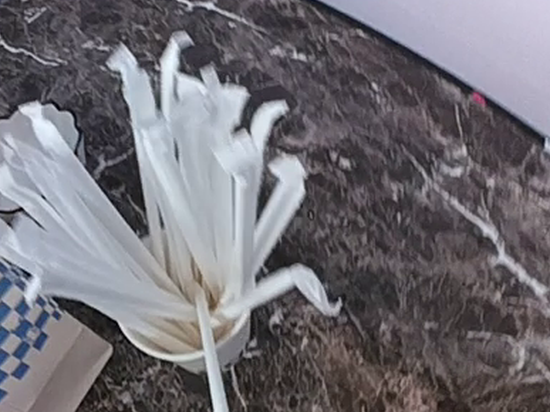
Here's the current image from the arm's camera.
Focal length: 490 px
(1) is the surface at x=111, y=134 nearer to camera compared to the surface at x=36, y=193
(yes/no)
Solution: no
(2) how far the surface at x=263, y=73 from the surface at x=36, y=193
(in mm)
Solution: 373 millimeters
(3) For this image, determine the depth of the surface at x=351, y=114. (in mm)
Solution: 494 millimeters
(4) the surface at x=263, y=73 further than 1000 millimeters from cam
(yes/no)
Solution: no
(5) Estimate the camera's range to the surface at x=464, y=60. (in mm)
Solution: 517 millimeters
